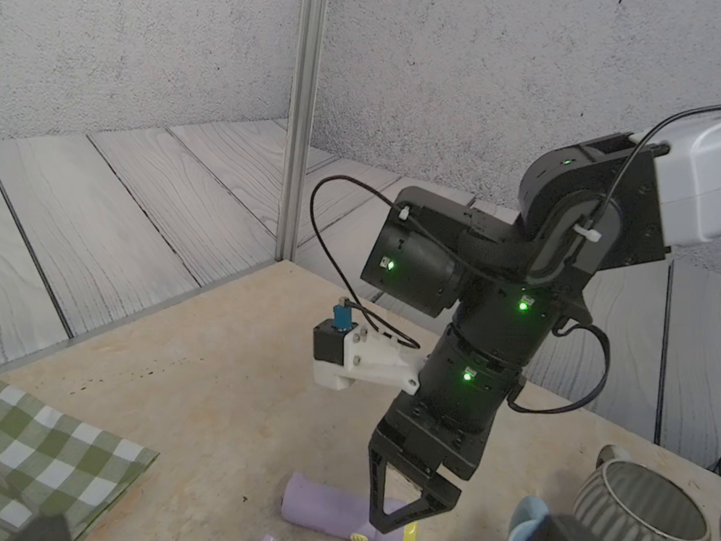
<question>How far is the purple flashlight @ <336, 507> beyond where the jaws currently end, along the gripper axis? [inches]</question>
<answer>9.4 in</answer>
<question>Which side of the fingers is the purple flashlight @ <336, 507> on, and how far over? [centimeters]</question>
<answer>4.4 cm right</answer>
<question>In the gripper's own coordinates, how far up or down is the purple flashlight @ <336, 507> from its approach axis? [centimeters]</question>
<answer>30.9 cm down</answer>
